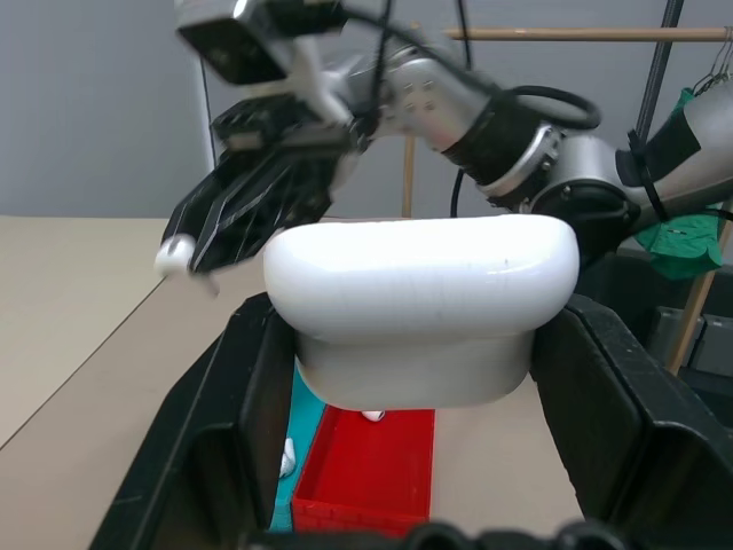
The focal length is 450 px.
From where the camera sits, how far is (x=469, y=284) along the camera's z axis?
0.073 meters

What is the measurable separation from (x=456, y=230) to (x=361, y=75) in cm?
20.4

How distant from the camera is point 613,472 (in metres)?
0.064

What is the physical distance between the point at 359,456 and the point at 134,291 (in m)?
0.349

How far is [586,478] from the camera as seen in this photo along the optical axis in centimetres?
7.0

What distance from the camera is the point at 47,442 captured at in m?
0.308

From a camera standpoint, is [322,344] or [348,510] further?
[348,510]

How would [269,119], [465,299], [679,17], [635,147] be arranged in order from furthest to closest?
[679,17] → [635,147] → [269,119] → [465,299]

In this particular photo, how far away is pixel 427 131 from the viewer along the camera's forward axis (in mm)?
286

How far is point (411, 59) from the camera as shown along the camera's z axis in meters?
0.257

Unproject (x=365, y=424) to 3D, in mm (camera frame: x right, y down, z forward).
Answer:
(0, 106, 317)

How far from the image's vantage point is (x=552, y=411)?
0.267 feet

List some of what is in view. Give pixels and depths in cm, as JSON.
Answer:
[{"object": "case", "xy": [420, 296], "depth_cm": 7.3}, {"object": "earbud", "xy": [174, 256], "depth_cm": 15.5}]

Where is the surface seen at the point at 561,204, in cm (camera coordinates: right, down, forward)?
(12.7, -4.6, 29.2)

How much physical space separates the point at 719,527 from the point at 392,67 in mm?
254

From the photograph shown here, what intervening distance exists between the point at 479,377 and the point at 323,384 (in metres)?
0.032

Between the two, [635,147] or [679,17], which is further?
[679,17]

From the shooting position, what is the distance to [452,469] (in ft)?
0.930
